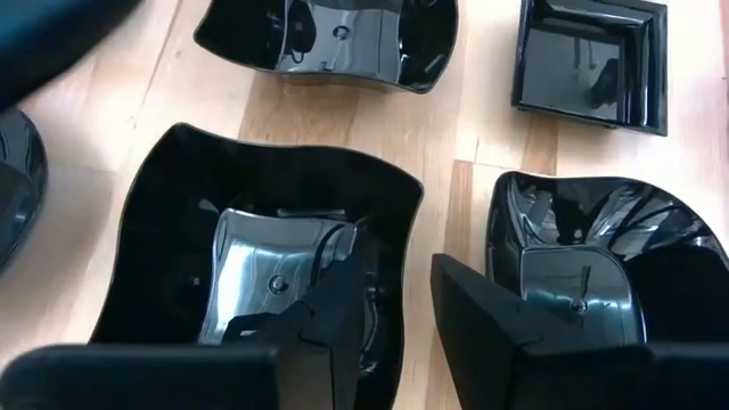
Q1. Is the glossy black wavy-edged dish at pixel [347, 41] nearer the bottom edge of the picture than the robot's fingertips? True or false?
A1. false

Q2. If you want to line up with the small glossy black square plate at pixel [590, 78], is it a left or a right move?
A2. right

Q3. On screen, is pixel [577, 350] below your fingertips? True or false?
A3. true

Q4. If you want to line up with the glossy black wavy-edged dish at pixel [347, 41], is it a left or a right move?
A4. left

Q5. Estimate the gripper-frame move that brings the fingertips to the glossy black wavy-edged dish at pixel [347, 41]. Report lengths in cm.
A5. left: 1.9cm, up: 6.9cm, forward: 8.2cm

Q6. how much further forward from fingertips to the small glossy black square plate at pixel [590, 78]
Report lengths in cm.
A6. about 7.3cm

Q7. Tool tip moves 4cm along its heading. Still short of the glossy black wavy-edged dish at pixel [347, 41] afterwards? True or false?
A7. true

